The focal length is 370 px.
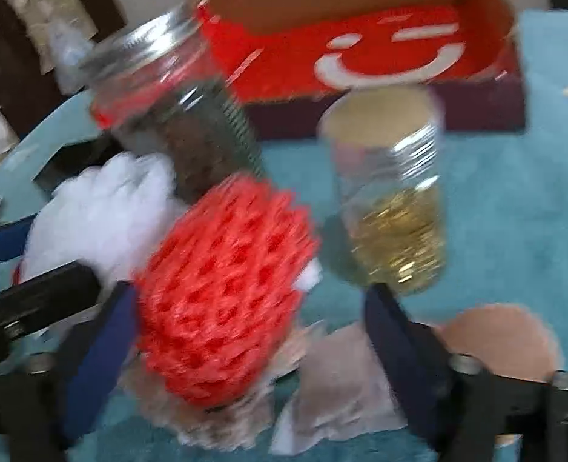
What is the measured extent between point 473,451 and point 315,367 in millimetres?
79

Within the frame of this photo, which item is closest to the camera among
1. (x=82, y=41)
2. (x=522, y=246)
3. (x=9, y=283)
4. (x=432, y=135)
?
(x=432, y=135)

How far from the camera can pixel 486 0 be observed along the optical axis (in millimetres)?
237

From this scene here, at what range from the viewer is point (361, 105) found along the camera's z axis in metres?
0.121

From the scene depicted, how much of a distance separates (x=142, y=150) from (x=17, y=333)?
3.49 inches

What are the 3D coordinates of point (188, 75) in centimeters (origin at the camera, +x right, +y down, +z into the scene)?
(-3.7, -6.1, 13.5)

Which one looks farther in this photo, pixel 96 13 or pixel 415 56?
pixel 96 13

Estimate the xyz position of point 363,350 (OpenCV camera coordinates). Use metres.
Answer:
(0.028, 0.043, 0.127)

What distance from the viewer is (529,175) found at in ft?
0.557

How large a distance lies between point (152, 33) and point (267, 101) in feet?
0.353

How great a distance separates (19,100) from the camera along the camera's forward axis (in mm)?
1108

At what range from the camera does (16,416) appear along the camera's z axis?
0.053 m

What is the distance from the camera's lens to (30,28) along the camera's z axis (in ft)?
3.465

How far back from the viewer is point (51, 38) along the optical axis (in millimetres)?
1111

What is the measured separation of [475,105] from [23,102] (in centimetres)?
151.9

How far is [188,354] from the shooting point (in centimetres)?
11.1

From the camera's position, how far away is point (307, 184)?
228mm

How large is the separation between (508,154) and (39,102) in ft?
5.110

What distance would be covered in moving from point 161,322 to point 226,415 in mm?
47

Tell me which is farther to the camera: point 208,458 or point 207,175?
point 207,175

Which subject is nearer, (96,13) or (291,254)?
(291,254)

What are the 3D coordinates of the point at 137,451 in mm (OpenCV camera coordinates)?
(-62, 102, 138)

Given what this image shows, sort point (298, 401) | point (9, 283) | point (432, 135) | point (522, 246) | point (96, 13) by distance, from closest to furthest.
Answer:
point (432, 135)
point (298, 401)
point (522, 246)
point (9, 283)
point (96, 13)
